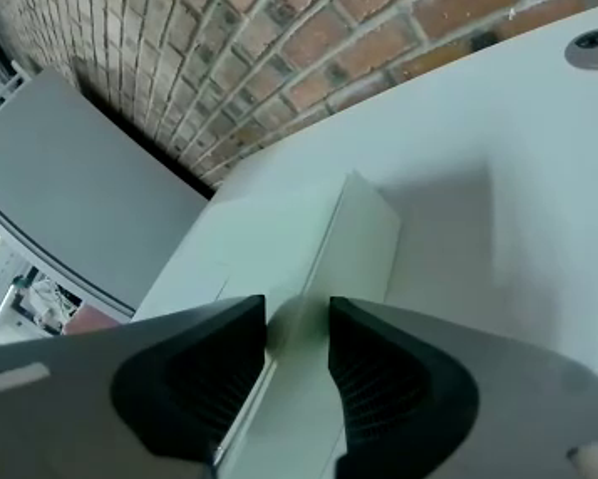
I'd like to know which is nearer the camera: the point at (233, 221) or the point at (126, 218).
=> The point at (233, 221).
Please tell me the depth of the point at (426, 288) as seen from the camera.
=> About 0.136 m.
In the actual world, the point at (126, 143) is how far from the point at (126, 218)?
=> About 0.273 m.
ok so the point at (376, 375) and the point at (526, 200), which one is further away from the camera in this shot
=> The point at (526, 200).
Distance from camera: which is greater, the point at (449, 285) or the point at (126, 143)?
=> The point at (126, 143).
Estimate the distance that separates the point at (526, 200) and the point at (376, 375).
=> About 0.117 m.
How far is the point at (449, 285) from the point at (426, 288)?
=> About 0.014 m.
